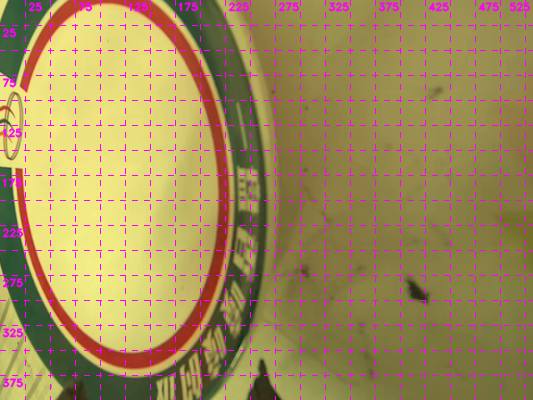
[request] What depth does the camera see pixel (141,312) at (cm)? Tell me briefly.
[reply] It's 13.2 centimetres away.
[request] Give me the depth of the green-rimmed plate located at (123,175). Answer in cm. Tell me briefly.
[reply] That's 13.0 centimetres.
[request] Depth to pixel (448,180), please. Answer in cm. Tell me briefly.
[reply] About 9.1 centimetres.
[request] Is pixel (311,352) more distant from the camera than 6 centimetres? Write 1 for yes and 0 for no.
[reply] 1
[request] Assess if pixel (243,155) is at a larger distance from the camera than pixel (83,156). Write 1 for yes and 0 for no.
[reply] 0
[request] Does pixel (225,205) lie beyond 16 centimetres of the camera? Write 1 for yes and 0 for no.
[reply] 0
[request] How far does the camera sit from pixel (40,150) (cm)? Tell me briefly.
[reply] Around 15.4 centimetres.
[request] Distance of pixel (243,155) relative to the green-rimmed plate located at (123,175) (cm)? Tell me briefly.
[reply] Looks like 6.1 centimetres.
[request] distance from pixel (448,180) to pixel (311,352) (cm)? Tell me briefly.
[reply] Around 5.4 centimetres.
